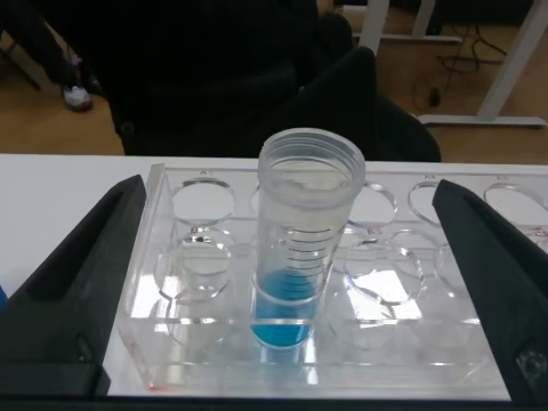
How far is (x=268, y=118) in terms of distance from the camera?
0.528 metres

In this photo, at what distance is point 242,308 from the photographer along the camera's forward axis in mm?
197

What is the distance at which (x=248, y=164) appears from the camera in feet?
0.929

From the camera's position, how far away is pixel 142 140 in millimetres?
572

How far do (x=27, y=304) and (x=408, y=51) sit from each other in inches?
98.13

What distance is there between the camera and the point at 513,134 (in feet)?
5.419

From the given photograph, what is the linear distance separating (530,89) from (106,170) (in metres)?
2.300

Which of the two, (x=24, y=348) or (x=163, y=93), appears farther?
(x=163, y=93)

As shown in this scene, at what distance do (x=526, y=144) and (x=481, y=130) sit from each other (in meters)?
0.183

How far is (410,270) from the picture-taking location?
0.217 m

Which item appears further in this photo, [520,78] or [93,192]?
[520,78]

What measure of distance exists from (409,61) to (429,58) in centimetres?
14.0

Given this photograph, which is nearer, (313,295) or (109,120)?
(313,295)

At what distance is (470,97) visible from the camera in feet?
6.159

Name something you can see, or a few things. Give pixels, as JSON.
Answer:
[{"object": "clear rack", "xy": [172, 341]}]

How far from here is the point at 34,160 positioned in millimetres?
278

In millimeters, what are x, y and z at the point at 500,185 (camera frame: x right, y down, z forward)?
(111, -10, 185)

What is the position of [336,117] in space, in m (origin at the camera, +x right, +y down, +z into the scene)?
(0.088, -0.126, 0.530)
